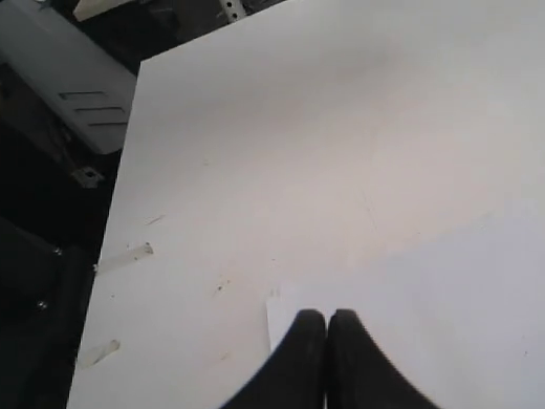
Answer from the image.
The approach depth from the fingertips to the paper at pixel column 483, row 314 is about 20.7 centimeters.
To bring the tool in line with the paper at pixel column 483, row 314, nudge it right.
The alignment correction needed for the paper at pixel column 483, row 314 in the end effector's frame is 11.2 centimeters right and 10.2 centimeters down.
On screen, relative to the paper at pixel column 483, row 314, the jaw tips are lower.
